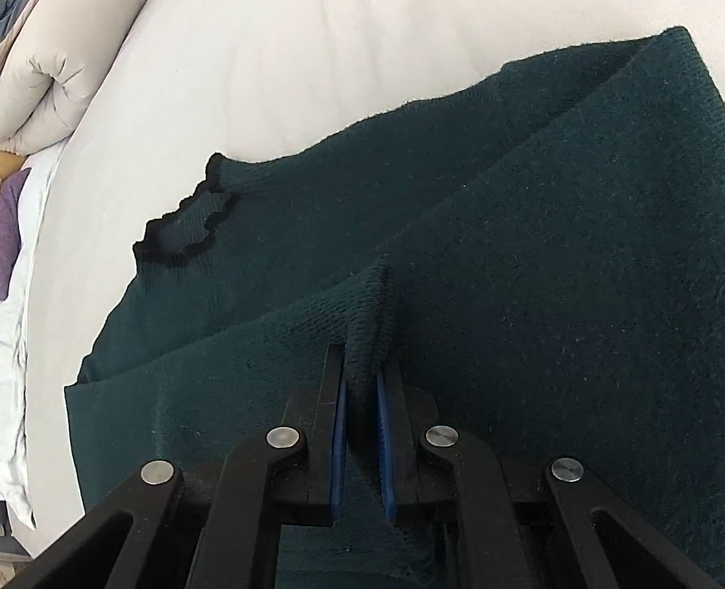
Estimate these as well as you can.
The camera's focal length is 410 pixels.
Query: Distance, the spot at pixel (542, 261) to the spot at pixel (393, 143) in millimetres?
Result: 100 millimetres.
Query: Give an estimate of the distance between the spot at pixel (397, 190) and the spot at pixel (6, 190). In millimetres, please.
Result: 1916 millimetres.
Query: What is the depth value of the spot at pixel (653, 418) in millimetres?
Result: 112 millimetres.
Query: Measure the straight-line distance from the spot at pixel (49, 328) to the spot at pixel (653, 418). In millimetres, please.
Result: 1063 millimetres.
